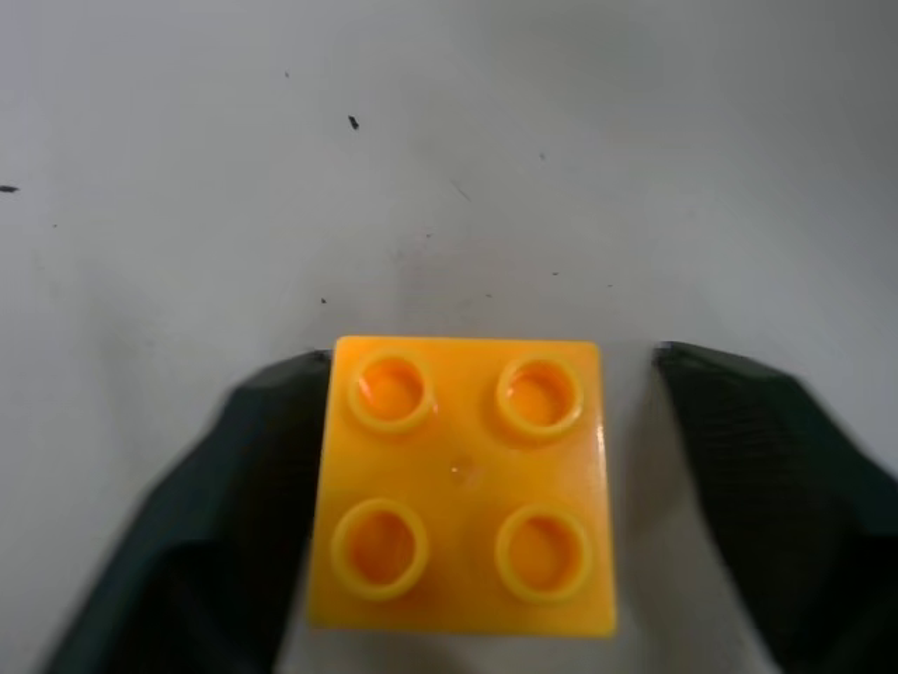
How wide is the yellow cube, for grasping purposes?
approximately 35 millimeters
What's the distance to the yellow cube from the camera position?
approximately 66 millimeters
